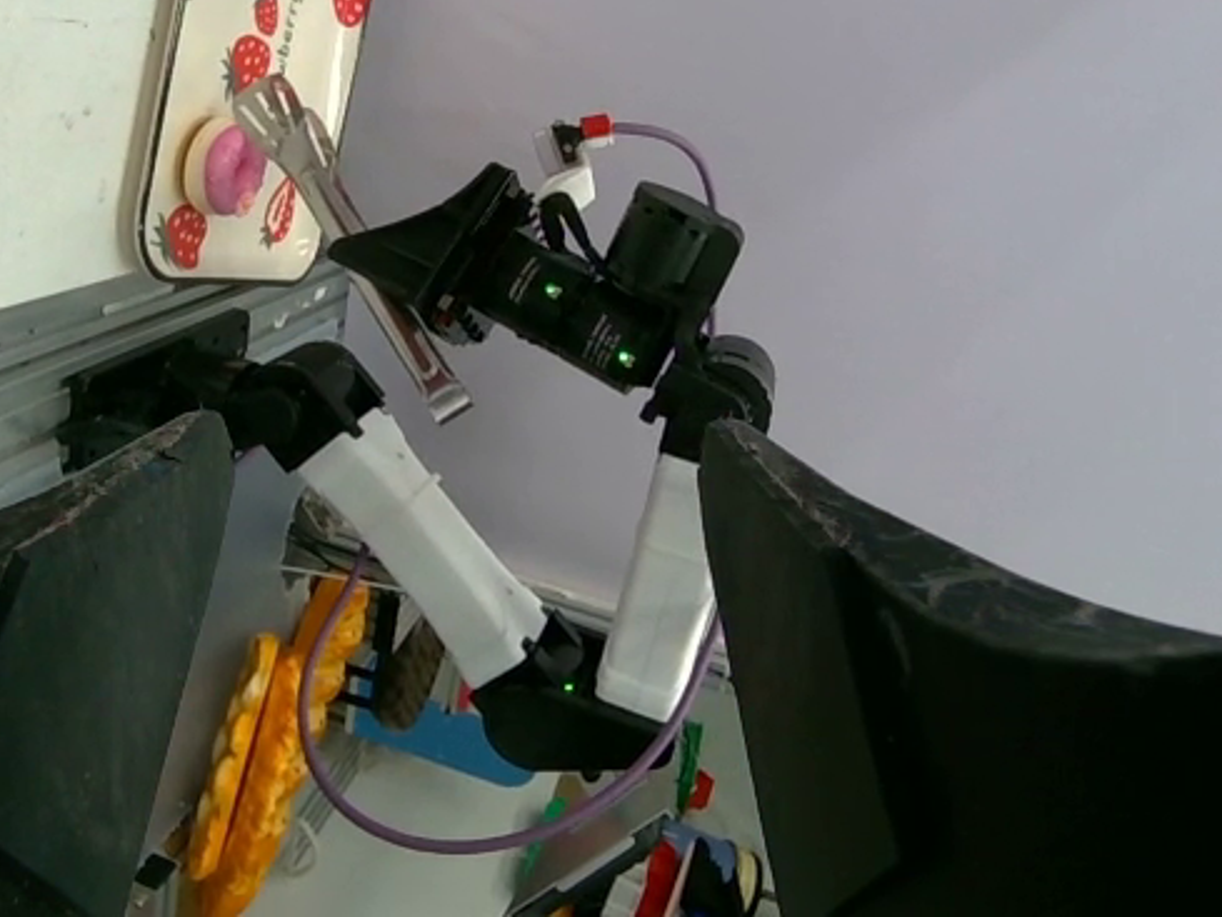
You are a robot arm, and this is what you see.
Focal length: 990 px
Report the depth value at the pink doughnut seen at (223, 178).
The pink doughnut seen at (223, 178) sits about 26.0 inches away.
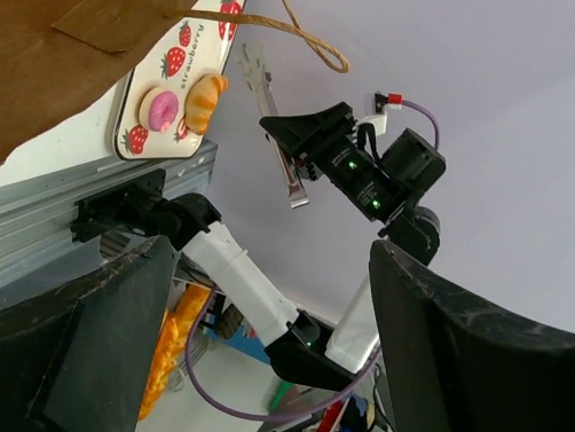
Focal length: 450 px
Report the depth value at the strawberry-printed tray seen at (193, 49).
The strawberry-printed tray seen at (193, 49) sits about 29.1 inches away.
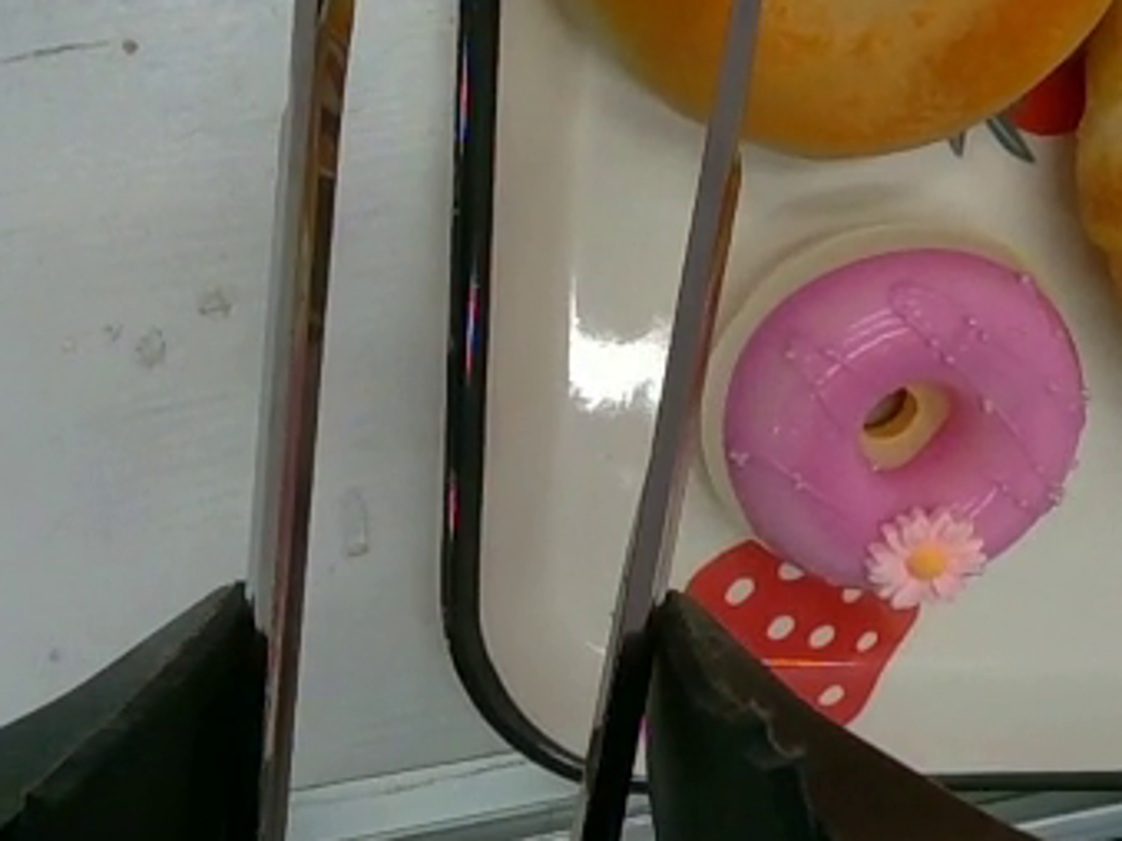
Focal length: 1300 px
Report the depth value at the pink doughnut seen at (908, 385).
The pink doughnut seen at (908, 385) sits about 9.6 inches away.
